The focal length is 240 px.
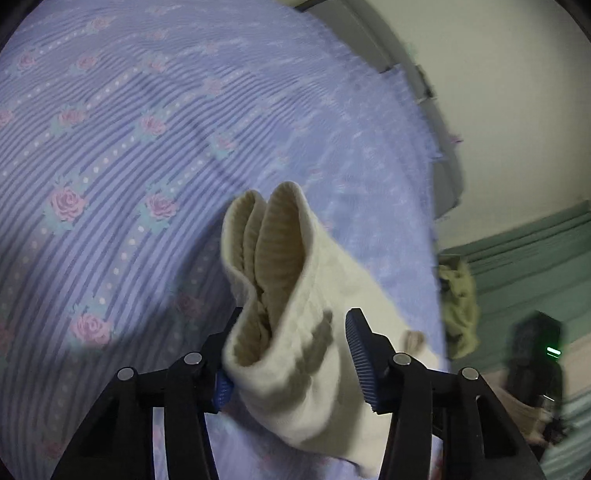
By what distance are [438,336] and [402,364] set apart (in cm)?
94.0

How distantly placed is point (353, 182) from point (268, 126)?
18.5 centimetres

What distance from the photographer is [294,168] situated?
0.259 m

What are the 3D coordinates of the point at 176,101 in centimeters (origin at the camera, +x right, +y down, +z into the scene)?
(-10.0, -11.8, 16.0)

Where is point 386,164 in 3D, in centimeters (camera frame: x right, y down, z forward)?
(28.1, -23.7, 68.3)

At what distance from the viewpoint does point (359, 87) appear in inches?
34.81

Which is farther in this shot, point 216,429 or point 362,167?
point 362,167

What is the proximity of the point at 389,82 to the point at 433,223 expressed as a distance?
95.3 cm

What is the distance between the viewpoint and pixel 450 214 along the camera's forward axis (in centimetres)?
199.3

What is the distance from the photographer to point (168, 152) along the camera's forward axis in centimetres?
15.0

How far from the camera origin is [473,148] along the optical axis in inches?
59.55

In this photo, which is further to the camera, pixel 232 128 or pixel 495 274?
pixel 495 274

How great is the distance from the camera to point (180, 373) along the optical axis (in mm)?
64

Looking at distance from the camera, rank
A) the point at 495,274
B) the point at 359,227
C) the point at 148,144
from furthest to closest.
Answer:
the point at 495,274
the point at 359,227
the point at 148,144

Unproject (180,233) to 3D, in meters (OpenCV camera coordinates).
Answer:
(-0.076, -0.005, 0.146)

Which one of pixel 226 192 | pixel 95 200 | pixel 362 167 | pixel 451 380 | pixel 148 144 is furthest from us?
pixel 362 167

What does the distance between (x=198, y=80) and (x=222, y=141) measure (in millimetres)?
76

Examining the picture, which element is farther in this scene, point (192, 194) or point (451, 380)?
point (192, 194)

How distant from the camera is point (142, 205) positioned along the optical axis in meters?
0.129

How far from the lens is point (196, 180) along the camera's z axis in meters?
0.164

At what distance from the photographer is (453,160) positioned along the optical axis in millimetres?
1502

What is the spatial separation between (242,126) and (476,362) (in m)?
2.104

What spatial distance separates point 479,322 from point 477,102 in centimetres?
179.7
